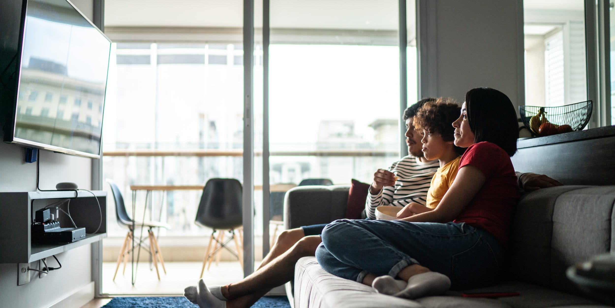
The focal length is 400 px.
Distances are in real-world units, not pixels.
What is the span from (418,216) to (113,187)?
108 inches

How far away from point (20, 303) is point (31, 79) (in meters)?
1.10

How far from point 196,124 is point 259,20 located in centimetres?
190

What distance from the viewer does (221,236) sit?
3.92 meters

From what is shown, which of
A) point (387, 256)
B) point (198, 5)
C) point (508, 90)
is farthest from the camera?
point (198, 5)

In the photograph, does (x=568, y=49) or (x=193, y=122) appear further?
(x=193, y=122)

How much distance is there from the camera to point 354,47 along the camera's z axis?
3.10 m

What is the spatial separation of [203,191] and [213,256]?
92 cm

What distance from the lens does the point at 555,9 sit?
10.5ft

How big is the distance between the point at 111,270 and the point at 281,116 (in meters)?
2.20

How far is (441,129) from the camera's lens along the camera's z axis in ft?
6.01

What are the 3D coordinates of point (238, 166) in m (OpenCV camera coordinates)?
(-0.77, 0.15, 4.55)

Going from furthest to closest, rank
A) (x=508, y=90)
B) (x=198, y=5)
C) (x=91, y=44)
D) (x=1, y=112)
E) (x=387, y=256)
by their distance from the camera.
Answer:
(x=198, y=5) > (x=508, y=90) > (x=91, y=44) > (x=1, y=112) > (x=387, y=256)

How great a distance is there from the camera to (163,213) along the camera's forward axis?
4.52 meters

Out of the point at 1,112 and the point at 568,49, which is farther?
the point at 568,49

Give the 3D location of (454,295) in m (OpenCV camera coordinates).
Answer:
(0.41, 0.39, 1.13)

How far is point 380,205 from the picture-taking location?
2100mm

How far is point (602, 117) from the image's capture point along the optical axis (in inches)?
120

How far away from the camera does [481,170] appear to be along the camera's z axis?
132 cm

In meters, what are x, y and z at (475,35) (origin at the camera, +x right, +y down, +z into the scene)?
(1.23, -0.87, 2.97)

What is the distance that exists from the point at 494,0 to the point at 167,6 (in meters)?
2.97

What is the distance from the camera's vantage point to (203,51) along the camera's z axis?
4.59 meters

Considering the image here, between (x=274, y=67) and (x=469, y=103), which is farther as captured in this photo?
(x=274, y=67)
